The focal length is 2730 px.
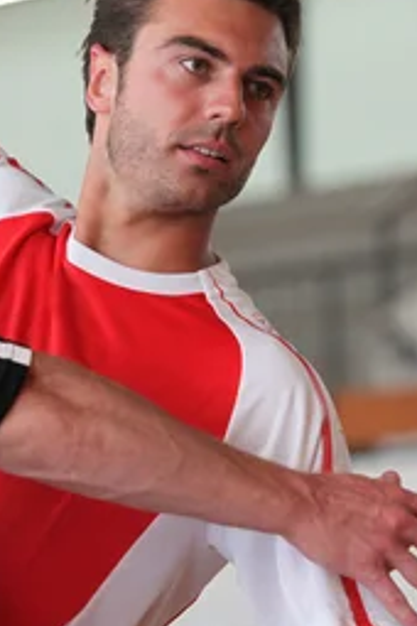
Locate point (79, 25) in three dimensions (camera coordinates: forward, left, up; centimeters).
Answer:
(1376, 65, 145)

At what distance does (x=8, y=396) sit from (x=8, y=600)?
86cm

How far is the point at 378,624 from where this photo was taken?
2610 millimetres

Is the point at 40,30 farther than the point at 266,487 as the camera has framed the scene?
Yes

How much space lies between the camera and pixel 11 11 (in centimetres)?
1415

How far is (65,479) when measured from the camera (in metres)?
2.06

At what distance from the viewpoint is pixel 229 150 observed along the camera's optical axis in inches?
113

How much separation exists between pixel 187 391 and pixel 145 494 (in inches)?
29.9

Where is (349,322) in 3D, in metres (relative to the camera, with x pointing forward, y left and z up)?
(12.43, -0.64, -0.04)

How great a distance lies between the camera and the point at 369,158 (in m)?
13.1

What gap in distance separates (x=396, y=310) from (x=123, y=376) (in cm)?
965

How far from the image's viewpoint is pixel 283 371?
2.81 m

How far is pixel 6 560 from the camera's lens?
111 inches

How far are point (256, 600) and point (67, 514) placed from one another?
239 millimetres

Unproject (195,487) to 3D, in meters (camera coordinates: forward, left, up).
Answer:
(2.08, 0.01, -0.13)

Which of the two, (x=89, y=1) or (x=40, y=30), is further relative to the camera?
(x=40, y=30)

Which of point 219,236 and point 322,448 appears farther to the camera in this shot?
point 219,236

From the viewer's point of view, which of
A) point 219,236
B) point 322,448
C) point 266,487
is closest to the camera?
point 266,487

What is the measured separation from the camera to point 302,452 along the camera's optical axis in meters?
2.76

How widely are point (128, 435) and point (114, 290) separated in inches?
35.1

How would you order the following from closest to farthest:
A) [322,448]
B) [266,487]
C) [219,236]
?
[266,487], [322,448], [219,236]

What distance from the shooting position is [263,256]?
1319cm

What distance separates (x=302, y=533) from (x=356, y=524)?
0.06 metres
